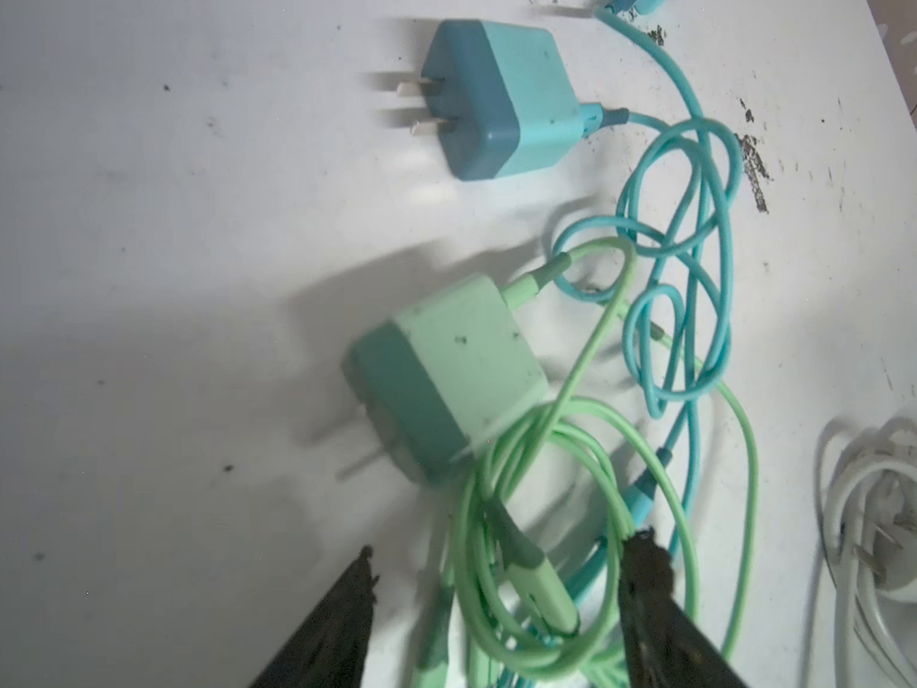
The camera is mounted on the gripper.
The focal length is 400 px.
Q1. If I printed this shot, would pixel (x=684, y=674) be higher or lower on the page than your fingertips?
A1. Lower.

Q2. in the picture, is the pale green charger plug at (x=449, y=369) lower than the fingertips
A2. No.

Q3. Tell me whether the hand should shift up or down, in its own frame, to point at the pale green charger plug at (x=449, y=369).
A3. Up.

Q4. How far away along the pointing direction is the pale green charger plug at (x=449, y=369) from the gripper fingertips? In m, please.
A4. 0.027m.

